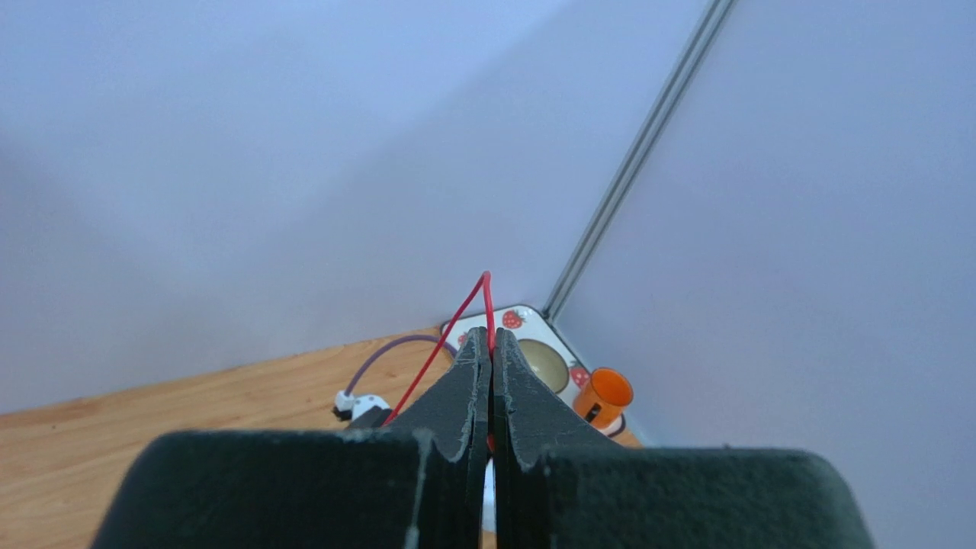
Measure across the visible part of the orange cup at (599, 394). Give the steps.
True size ≈ 7.8 cm
Edge pixels: (586, 383), (621, 412)
Size in the image = √((621 - 586)² + (412 - 383)²) = 45 px
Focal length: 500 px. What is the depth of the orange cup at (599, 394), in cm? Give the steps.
Distance from the camera = focal length × true size / size in the image = 500 × 7.8 / 45 = 86.7 cm
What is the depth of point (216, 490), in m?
0.031
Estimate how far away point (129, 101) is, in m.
0.474
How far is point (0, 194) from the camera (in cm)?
47.1
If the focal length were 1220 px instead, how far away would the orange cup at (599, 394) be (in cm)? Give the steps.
Distance from the camera = focal length × true size / size in the image = 1220 × 7.8 / 45 = 211.5 cm
